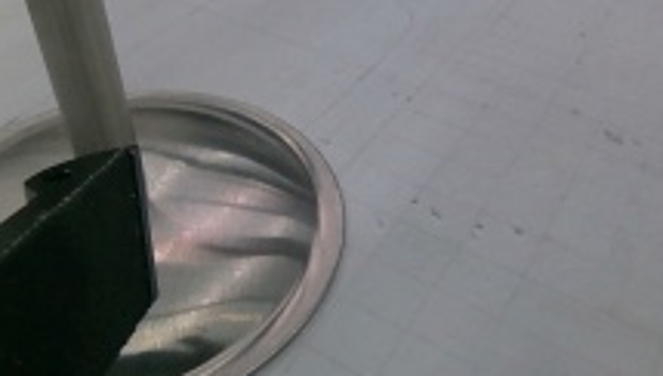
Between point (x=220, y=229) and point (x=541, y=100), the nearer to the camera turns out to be point (x=220, y=229).
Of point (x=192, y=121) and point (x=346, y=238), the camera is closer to point (x=346, y=238).
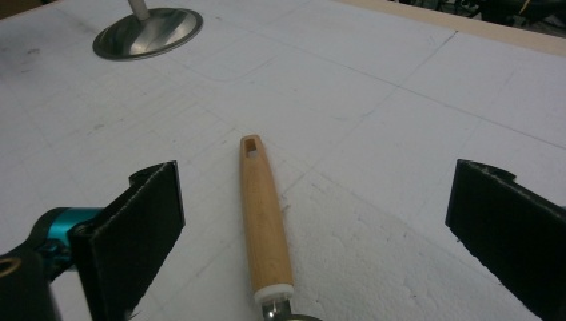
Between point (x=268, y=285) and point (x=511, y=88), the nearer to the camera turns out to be point (x=268, y=285).
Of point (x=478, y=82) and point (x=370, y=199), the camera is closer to point (x=370, y=199).
